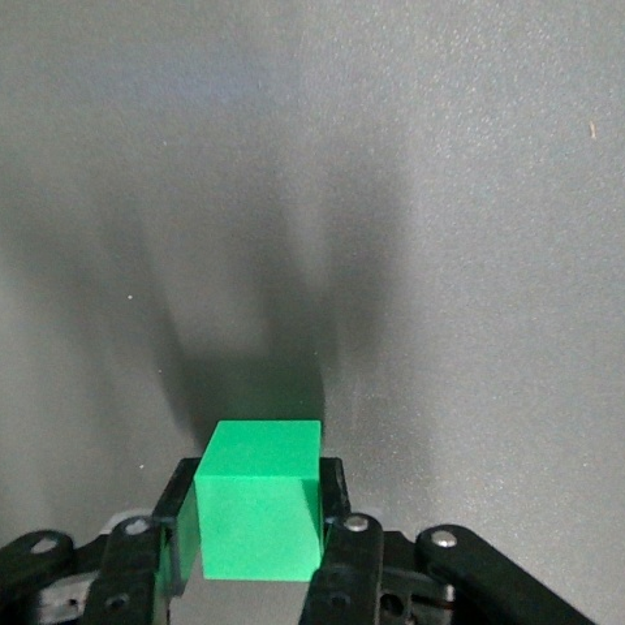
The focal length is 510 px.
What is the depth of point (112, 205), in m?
0.160
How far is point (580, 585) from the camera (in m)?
0.183
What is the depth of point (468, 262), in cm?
15.6
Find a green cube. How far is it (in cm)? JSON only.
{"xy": [258, 498], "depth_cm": 14.2}
